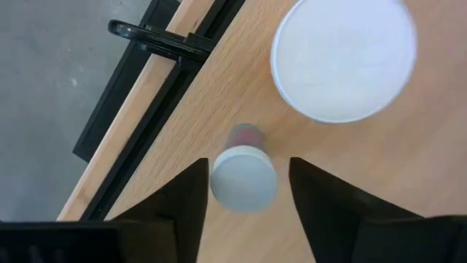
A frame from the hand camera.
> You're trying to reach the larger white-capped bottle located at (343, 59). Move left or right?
That's right.
